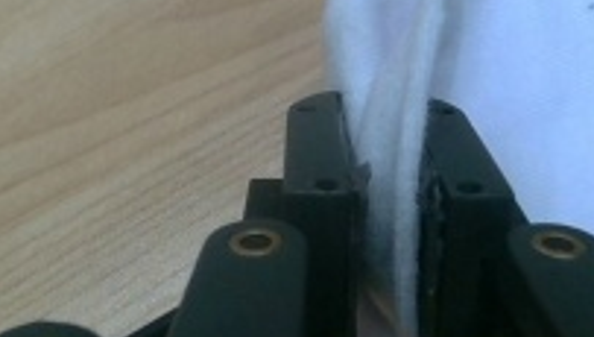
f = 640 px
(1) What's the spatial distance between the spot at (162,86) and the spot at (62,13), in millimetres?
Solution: They're about 32 mm apart.
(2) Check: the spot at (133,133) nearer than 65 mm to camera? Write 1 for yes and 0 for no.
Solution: 0
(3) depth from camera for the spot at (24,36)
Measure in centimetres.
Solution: It's roughly 14.4 cm from the lens.
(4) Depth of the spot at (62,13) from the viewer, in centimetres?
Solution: About 14.6 cm.
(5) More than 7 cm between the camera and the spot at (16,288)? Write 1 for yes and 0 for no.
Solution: 1
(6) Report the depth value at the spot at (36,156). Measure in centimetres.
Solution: 13.3 cm.
